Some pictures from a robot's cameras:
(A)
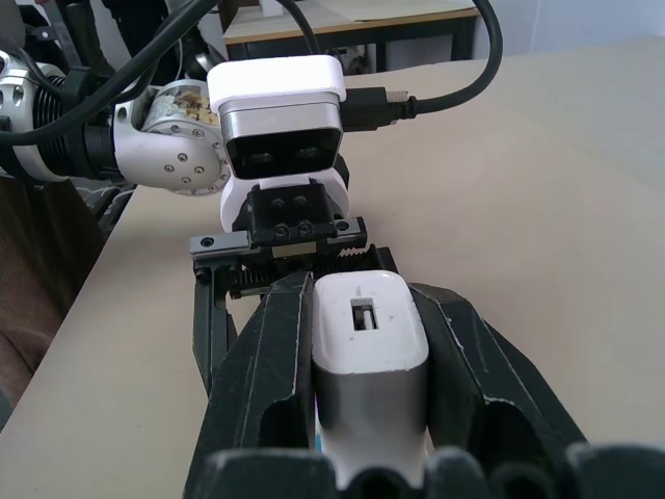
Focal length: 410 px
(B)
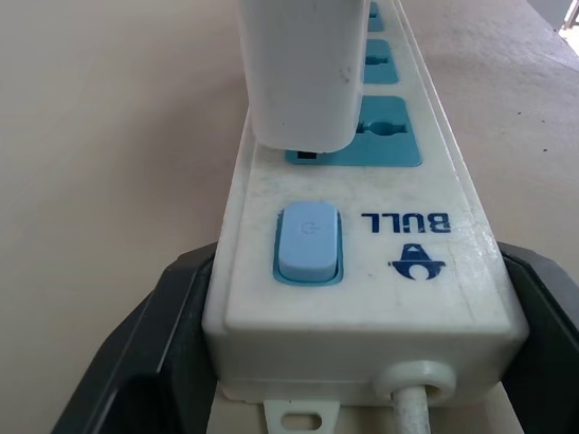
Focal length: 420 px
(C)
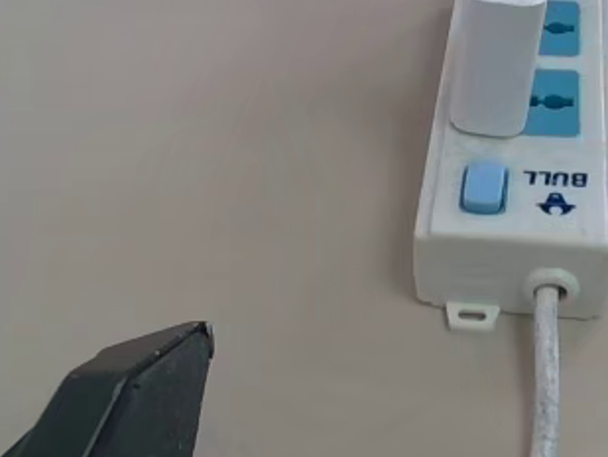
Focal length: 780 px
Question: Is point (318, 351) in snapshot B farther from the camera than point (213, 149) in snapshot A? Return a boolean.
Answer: false

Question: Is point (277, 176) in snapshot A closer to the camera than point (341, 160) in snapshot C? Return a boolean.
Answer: true

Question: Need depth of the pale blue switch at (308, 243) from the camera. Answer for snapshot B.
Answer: 79 mm

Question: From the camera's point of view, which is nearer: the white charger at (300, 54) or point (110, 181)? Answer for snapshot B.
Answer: the white charger at (300, 54)

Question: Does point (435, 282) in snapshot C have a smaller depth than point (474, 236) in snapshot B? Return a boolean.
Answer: false

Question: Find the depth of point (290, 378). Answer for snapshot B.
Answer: 83 mm

